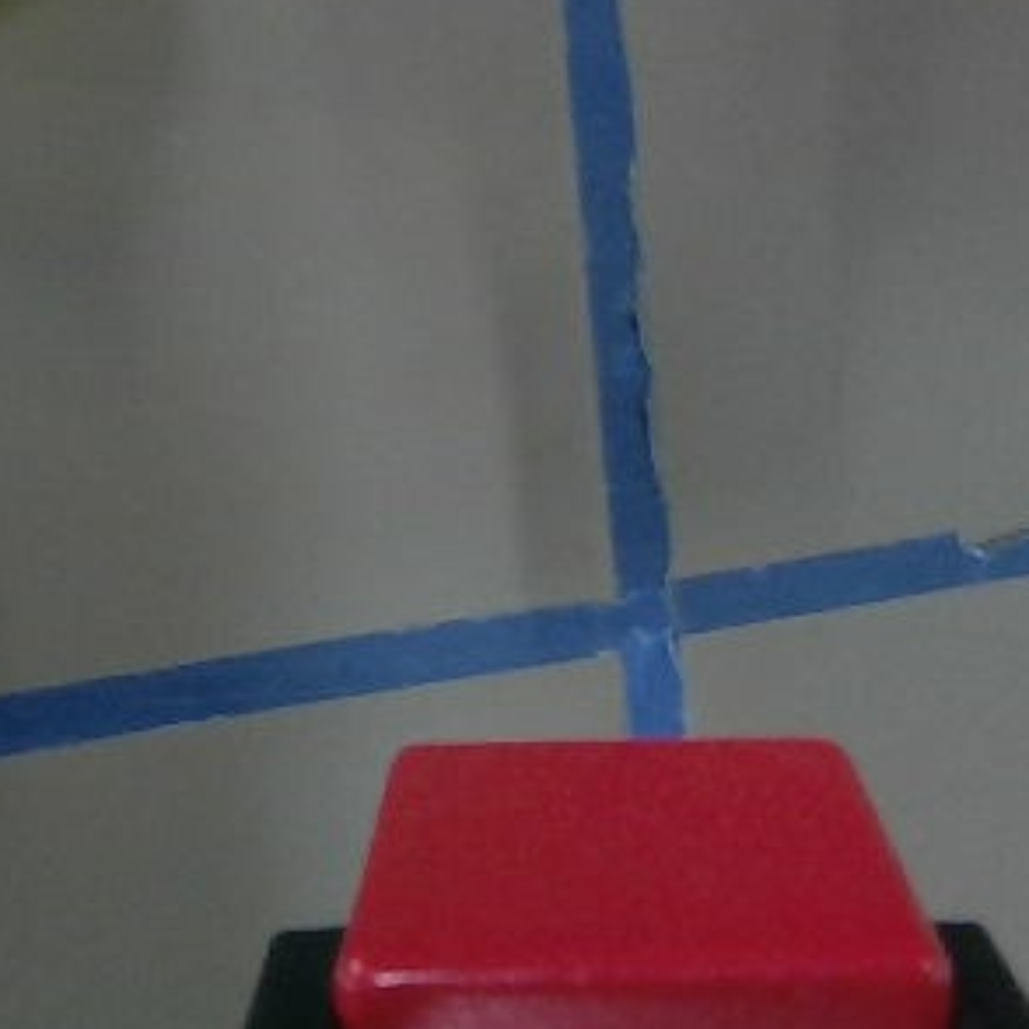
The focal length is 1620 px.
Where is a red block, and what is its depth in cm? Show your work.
Position in the image: (645, 985)
Edges: (337, 1004), (950, 1004)
Size in pixels = 950 - 337 = 613 px
True size ≈ 4.9 cm
Distance from the camera = focal length · true size / size in pixels = 1620 · 4.9 / 613 = 12.9 cm
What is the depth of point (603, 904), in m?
0.14
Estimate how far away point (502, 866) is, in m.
0.15
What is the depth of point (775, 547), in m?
0.25
